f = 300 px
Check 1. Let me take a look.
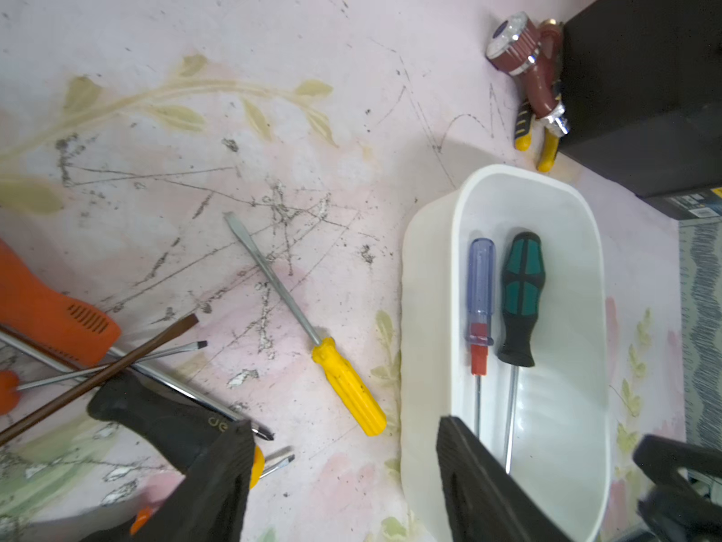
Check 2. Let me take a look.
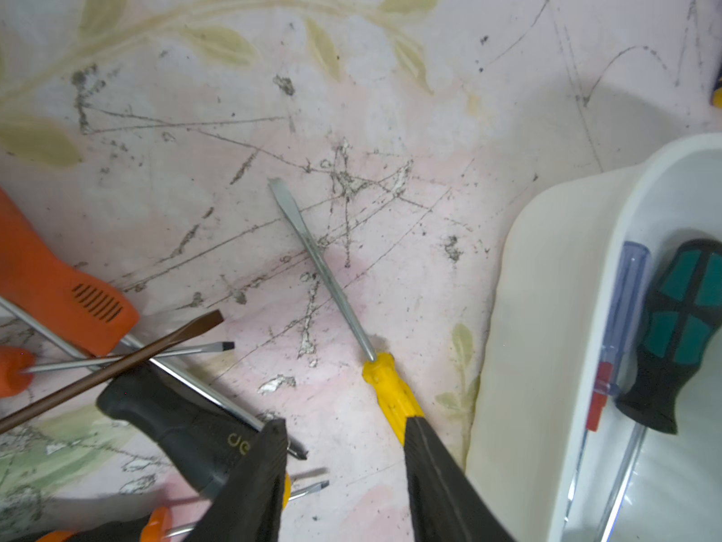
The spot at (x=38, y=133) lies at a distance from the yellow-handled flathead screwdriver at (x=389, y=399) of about one hundred seventy-nine millimetres.
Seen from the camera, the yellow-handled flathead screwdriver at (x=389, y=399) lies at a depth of one hundred forty-nine millimetres.
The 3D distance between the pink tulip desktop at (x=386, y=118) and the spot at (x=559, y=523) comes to one hundred sixty-nine millimetres.
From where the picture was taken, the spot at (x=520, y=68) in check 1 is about two hundred eighty-eight millimetres away.
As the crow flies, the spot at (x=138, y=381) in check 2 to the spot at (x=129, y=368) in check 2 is six millimetres.
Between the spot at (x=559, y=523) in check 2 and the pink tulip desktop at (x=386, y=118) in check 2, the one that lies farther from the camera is the pink tulip desktop at (x=386, y=118) in check 2.
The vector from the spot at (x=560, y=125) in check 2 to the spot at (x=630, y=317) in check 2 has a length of one hundred ten millimetres.
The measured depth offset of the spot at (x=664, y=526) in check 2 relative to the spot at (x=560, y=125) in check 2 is thirty-five millimetres.
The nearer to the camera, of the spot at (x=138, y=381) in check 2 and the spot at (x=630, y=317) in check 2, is the spot at (x=138, y=381) in check 2.
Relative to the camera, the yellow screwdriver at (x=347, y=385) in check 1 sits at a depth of one hundred ninety-three millimetres.
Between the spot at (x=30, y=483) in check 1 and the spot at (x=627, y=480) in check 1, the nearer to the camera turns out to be the spot at (x=30, y=483) in check 1.
